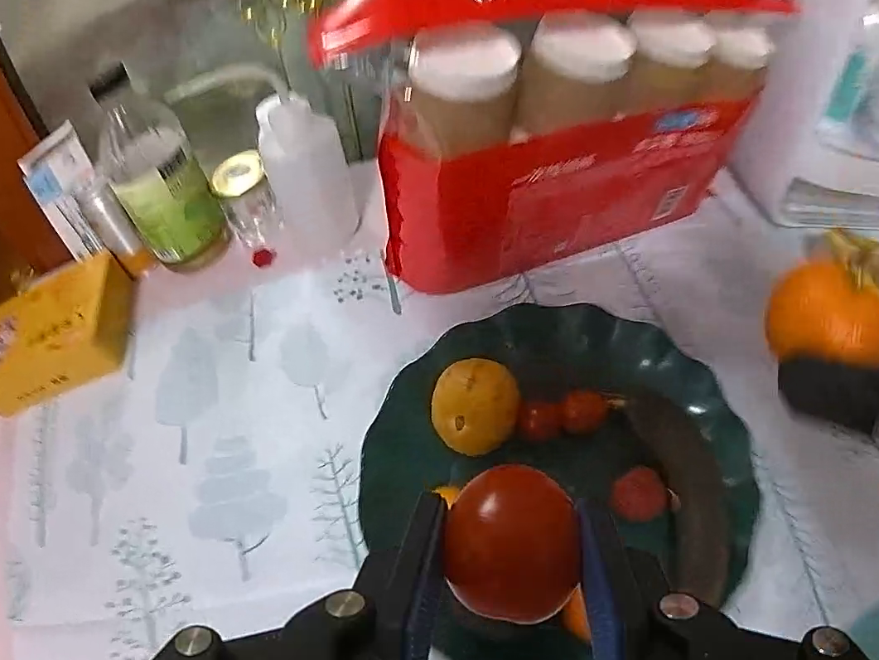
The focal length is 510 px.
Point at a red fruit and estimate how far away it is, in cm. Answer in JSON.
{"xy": [637, 498], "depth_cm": 27.4}
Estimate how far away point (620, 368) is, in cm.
33.0
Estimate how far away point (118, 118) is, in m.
0.25
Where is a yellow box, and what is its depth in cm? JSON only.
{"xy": [89, 293], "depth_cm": 31.5}
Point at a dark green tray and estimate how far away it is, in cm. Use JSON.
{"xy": [554, 348], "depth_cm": 33.4}
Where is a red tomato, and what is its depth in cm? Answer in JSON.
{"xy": [513, 531], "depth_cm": 9.8}
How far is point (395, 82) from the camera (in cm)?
20.8
